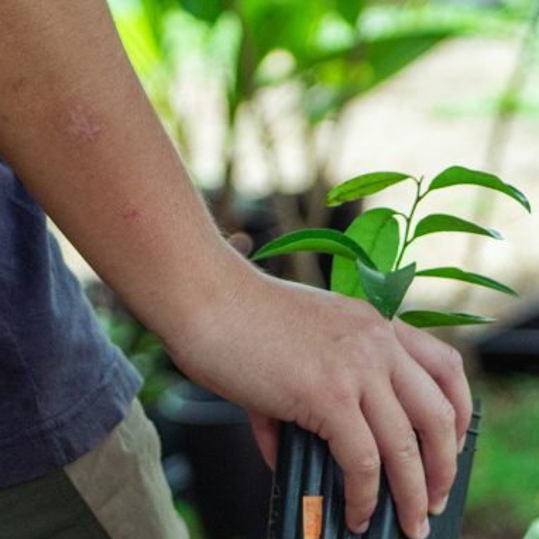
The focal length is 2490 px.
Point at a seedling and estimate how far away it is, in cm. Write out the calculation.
Position in the image: (392, 244)
Edges: (254, 258), (529, 206)
Span in the image = sqrt((529 - 254)**2 + (258 - 206)**2) = 280 px
Physical span ~ 12.5 cm
Depth = focal length * physical span / span in the image = 2490 * 12.5 / 280 = 111.2 cm
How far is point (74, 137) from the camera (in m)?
1.041
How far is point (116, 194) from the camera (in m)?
1.051
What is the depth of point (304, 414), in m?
1.073
